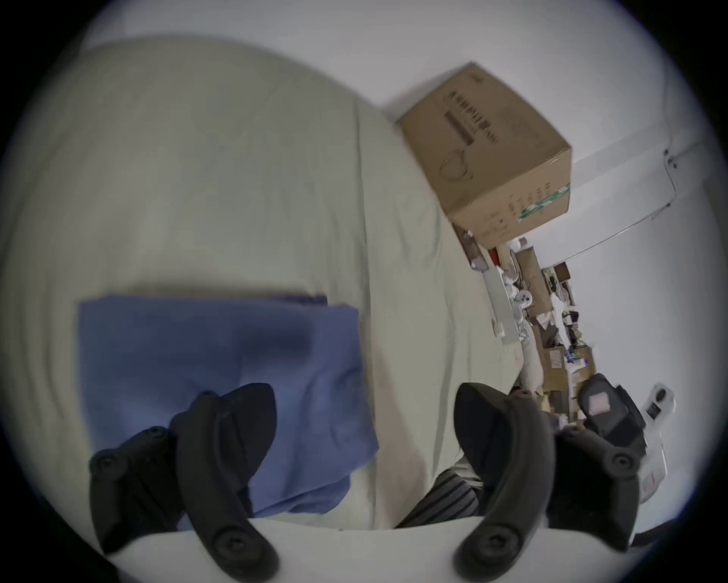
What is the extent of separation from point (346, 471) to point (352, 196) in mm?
346

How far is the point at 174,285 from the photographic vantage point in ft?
0.40

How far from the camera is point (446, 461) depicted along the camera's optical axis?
0.816 feet

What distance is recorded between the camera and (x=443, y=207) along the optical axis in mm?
648

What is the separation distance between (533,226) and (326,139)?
95.9 centimetres

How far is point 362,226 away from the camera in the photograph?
0.30 meters

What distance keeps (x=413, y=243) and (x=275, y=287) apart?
0.28 meters

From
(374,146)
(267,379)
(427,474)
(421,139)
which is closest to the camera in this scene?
(267,379)

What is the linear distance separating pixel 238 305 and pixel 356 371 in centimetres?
12.2

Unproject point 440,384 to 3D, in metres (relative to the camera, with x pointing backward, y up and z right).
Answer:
(-0.300, -0.142, 0.116)

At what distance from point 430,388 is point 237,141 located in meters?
0.42

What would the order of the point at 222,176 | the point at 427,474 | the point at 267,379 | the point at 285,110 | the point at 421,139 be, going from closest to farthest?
1. the point at 267,379
2. the point at 222,176
3. the point at 427,474
4. the point at 285,110
5. the point at 421,139

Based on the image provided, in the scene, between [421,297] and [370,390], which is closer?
[370,390]

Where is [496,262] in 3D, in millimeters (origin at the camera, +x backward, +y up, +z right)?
(-963, 153, 671)

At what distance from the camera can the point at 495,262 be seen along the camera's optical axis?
3.130ft

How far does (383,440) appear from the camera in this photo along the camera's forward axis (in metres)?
0.20

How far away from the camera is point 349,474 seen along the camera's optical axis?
149 millimetres

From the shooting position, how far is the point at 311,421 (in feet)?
0.50

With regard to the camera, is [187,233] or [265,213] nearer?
[187,233]

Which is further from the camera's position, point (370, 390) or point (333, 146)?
point (333, 146)

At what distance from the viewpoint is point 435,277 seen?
407 mm

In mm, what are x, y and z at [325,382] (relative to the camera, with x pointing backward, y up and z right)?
(-172, -76, -33)

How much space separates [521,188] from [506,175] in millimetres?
79
